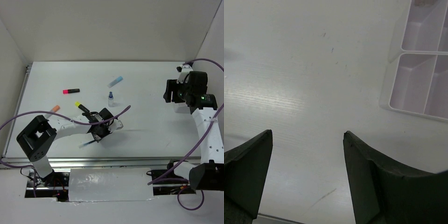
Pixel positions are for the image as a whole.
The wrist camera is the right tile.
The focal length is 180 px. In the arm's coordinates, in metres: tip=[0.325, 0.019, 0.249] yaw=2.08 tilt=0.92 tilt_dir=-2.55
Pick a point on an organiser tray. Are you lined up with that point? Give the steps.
Organiser tray: at (422, 70)
Where the gripper would land, going straight down: (324, 124)
Offset right in the image ≈ 0.169 m
Offset up in the image ≈ 0.094 m
Image right, in the arm's axes = (cos(yaw), sin(yaw)) = (cos(2.08), sin(2.08)) = (-0.487, 0.873)
Image up, in the arm's axes = (-sin(yaw), cos(yaw)) = (-0.873, -0.487)
Move = offset right * image right + offset up * image up = 0.169 * (-0.487, 0.873) + 0.094 * (-0.873, -0.487) = (-0.164, 0.102) m
New position = tip + move = (0.325, 0.019) + (-0.164, 0.102) = (0.161, 0.121) m
Distance to move = sqrt((-0.164)^2 + 0.102^2) = 0.193 m
Lined up (within 0.02 m)? 0.193 >= 0.02, so no
